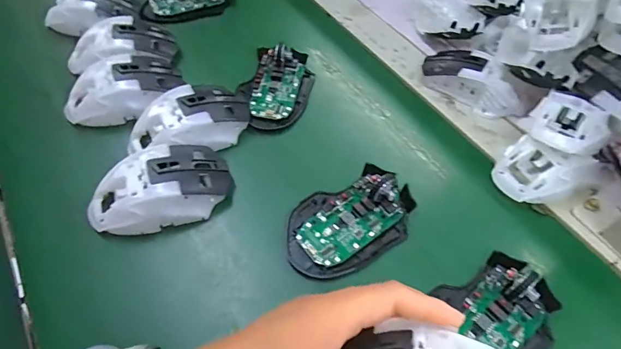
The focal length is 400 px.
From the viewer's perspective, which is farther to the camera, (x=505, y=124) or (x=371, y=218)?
(x=505, y=124)

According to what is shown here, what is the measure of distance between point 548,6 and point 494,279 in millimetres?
252

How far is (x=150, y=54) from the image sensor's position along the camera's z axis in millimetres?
418

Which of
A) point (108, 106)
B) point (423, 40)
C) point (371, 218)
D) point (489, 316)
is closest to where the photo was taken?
point (489, 316)

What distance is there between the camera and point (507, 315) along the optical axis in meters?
0.281

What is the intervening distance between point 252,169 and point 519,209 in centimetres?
23.8

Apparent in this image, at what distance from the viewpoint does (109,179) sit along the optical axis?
0.320 meters

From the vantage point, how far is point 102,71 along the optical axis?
15.04 inches

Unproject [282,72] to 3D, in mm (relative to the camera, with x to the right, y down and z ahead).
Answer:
(-30, -109, 424)

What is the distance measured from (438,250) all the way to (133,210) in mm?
243

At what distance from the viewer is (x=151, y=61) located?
40.7 centimetres

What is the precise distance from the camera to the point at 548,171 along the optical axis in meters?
0.334

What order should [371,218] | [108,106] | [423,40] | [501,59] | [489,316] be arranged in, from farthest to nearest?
[423,40]
[501,59]
[108,106]
[371,218]
[489,316]

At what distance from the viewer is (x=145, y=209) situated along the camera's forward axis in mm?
308

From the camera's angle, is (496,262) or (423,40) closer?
(496,262)

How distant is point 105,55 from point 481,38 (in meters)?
0.408

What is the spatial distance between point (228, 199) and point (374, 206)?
125 millimetres

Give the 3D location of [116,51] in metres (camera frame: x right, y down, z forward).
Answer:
(-0.196, -0.124, 0.399)

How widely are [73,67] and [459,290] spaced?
0.427 metres

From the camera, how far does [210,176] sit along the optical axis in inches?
13.24

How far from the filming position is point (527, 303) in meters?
0.280

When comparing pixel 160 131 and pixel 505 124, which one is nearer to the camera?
pixel 160 131

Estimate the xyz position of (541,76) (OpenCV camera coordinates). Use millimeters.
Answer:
(210, -90, 360)
